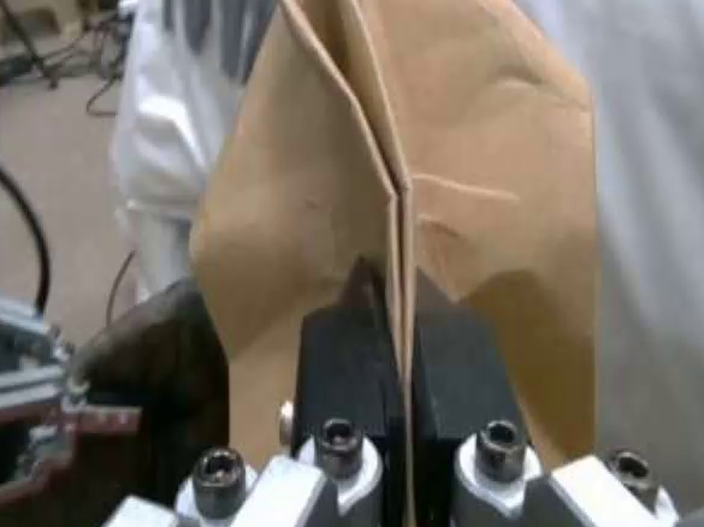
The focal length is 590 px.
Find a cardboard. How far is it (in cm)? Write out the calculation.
Pixel: (435, 92)
Opposite edges: (219, 163), (592, 165)
Apparent size = sqrt((592 - 219)^2 + (165 - 163)^2) = 373 px
Physical size ≈ 10.1 cm
Depth = focal length * physical size / apparent size = 590 * 10.1 / 373 = 16.0 cm
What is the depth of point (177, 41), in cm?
70.2
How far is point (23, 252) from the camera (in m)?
1.179
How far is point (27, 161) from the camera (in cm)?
146.8
